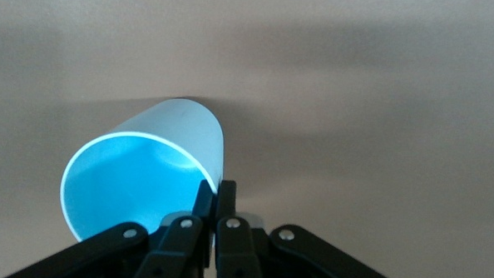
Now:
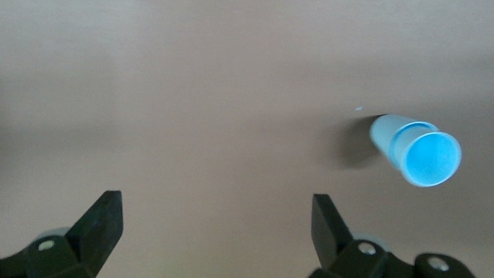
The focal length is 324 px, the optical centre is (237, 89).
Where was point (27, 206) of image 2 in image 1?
out of view
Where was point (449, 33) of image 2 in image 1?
out of view
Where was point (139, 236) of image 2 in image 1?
out of view
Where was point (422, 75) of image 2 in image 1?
out of view
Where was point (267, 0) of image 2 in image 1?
out of view
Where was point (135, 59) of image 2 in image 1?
[111, 5]
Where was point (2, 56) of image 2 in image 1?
out of view
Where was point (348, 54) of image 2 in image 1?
out of view
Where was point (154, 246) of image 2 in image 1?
out of view
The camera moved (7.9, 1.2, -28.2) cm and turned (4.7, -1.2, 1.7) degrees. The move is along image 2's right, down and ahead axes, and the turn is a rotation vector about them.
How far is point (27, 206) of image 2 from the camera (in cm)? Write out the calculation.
In image 1: out of view, so can't triangulate
Depth by eye: about 53.4 cm
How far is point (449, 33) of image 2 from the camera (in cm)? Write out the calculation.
In image 1: out of view, so can't triangulate
Depth by eye: about 50.3 cm
